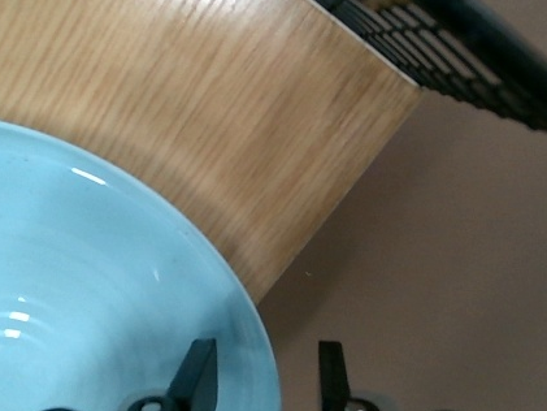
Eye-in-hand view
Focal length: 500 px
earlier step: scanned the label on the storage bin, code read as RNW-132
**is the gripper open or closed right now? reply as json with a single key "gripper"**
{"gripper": "open"}

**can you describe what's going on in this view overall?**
a shiny light blue dish fills the lower left, next to a wood-grain surface whose edge runs diagonally across the view. two dark gripper fingers poke in from the bottom, and a black slatted or mesh object sits in the top right. the rest of the right side is a plain brownish surface.

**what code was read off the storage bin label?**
RNW-132

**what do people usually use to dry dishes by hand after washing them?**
a dish towel

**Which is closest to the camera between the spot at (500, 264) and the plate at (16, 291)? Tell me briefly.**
The plate at (16, 291) sits closer.

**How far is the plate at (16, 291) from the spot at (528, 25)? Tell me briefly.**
Just about 29 centimeters.

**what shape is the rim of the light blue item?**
round, a smooth curve

